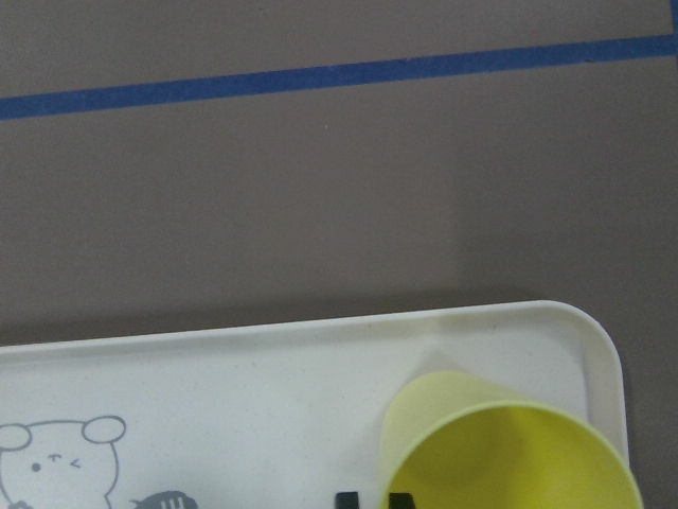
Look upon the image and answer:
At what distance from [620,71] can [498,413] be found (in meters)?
0.168

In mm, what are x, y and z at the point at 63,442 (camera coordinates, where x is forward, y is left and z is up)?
(219, 124, -83)

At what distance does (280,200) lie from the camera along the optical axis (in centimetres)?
22.6

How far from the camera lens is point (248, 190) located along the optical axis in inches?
8.87

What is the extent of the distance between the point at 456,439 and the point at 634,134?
6.45 inches

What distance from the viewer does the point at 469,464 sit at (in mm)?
224

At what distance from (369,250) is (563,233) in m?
0.090

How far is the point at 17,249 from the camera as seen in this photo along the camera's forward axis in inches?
8.76

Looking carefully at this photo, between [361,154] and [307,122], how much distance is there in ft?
0.094

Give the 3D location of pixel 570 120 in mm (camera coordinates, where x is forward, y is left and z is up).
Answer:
(229, -107, 64)

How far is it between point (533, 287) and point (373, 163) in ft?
0.306

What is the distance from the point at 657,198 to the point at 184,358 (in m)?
0.230

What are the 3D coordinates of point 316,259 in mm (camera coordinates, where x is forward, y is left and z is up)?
(225, 11, -1)

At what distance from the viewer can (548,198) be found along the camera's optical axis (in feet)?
0.749

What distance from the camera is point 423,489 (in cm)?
22.3

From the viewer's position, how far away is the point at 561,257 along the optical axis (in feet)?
0.747

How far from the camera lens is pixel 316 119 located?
0.227 meters

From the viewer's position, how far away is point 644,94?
23.0 cm
